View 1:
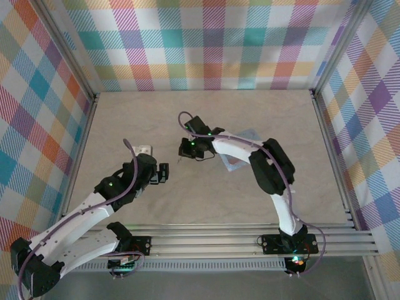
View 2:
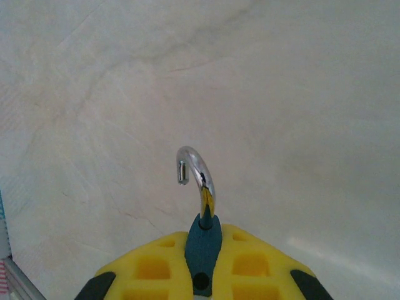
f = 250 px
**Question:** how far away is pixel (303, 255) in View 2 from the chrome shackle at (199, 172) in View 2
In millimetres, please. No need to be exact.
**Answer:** 77

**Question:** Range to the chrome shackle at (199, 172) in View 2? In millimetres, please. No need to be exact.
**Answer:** 89

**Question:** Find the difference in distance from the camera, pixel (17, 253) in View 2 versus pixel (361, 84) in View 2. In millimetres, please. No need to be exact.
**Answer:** 339

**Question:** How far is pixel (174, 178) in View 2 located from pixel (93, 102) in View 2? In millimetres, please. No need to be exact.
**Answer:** 101

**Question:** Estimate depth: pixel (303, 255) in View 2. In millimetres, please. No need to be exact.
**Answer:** 123

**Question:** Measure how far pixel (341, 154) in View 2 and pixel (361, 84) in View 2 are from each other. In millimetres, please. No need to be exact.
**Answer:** 29

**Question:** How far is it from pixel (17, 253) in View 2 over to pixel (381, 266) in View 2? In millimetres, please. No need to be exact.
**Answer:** 536

